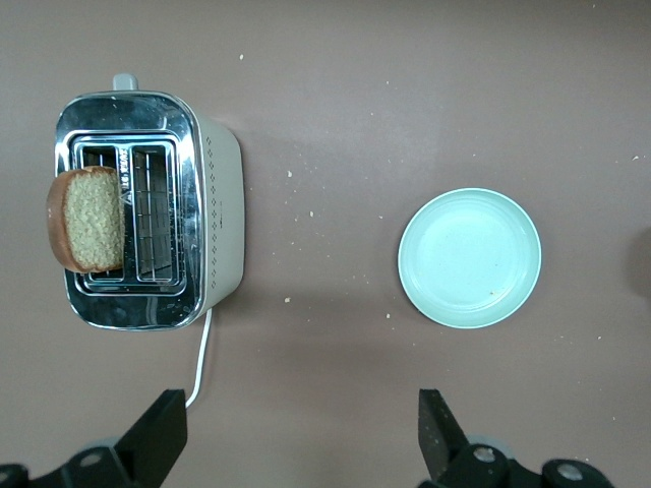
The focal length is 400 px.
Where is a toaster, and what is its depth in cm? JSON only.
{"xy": [214, 203], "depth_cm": 42.8}
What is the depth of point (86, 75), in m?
0.565
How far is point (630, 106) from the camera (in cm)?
53.5
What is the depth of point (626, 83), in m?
0.532
